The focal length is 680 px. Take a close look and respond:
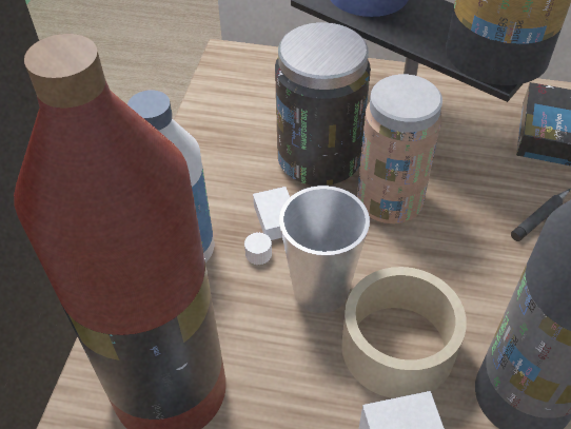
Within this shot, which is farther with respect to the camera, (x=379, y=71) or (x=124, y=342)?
(x=379, y=71)

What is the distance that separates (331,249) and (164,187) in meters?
0.27

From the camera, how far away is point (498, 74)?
55.3 centimetres

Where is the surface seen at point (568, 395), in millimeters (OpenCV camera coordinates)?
(187, 120, 441)

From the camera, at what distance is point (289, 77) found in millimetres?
585

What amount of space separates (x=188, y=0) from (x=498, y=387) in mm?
1693

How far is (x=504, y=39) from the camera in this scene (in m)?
0.53

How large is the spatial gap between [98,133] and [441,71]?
35.7cm

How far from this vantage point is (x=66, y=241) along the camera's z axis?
1.070 ft

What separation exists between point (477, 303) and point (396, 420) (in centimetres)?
16.2

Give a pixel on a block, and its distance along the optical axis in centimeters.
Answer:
(270,210), 62.7 centimeters

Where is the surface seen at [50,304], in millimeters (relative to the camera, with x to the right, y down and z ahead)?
(-348, 133, 1018)

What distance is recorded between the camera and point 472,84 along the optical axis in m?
0.57

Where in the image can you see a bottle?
(120, 244)

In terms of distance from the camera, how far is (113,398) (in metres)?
0.47

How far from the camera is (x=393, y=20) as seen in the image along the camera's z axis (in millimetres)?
619

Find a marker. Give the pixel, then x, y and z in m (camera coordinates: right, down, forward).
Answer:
(538,216), at (0.234, 0.002, 0.626)

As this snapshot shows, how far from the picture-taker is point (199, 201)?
555 mm

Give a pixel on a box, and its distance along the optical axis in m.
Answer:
(558, 125), 0.679 m
